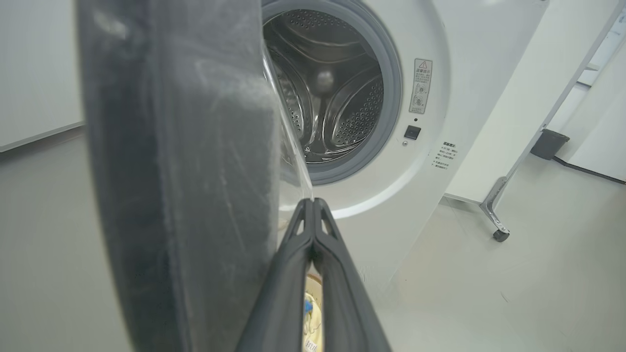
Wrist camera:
For this image, determine the depth of pixel (461, 301). Answer in m. Number only.
Answer:
0.710
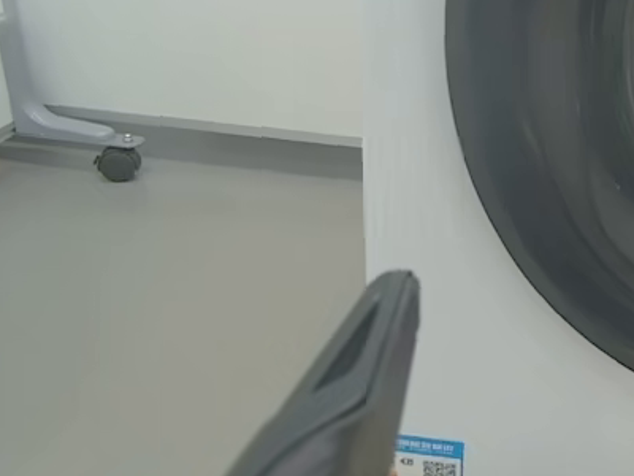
For this image, determine the depth of pixel (341, 103). Answer in m. Number only.
Answer:
1.197
